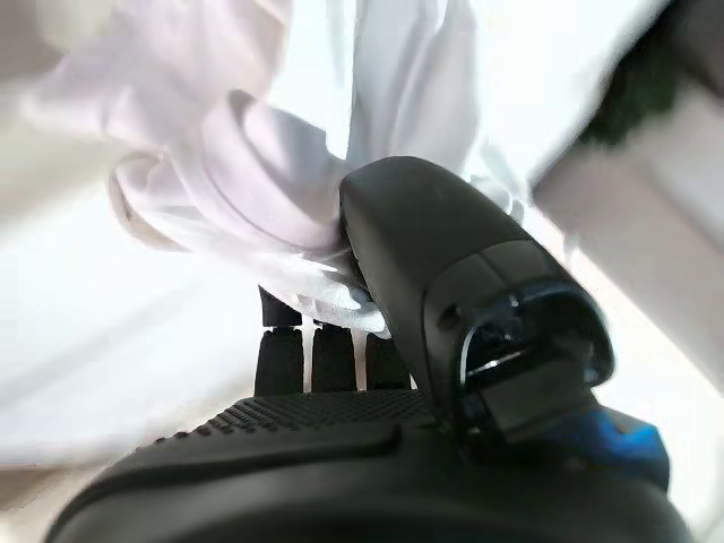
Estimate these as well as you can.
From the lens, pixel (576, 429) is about 46 millimeters away.
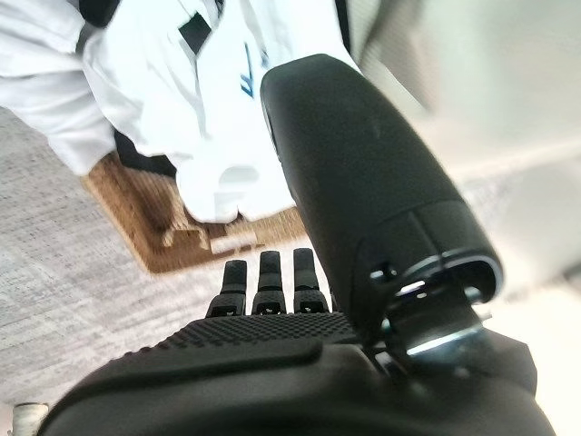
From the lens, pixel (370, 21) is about 295 millimeters away.
